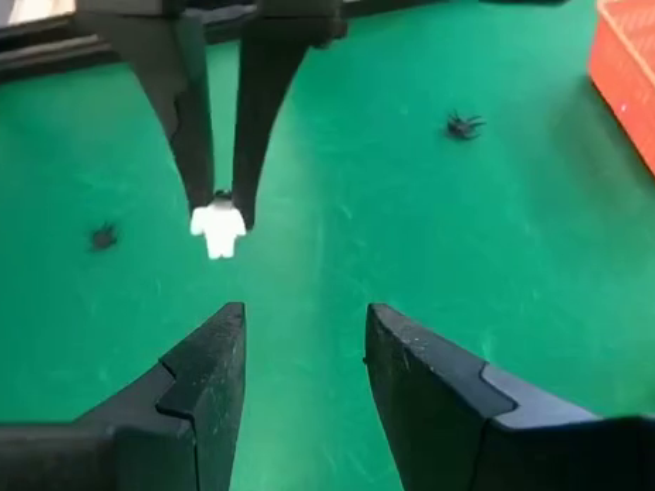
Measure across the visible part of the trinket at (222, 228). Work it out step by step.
Actual size: about 1.7 cm
Opposite edges: (206, 206), (234, 245)
Apparent size = sqrt((234 - 206)^2 + (245 - 206)^2) = 48 px
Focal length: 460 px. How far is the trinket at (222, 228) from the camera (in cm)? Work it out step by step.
Depth = focal length * actual size / apparent size = 460 * 1.7 / 48 = 16.3 cm
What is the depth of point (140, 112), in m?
0.438
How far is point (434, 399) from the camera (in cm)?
7.2
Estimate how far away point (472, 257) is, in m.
0.319
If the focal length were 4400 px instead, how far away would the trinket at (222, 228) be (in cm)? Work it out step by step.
Depth = focal length * actual size / apparent size = 4400 * 1.7 / 48 = 155.8 cm
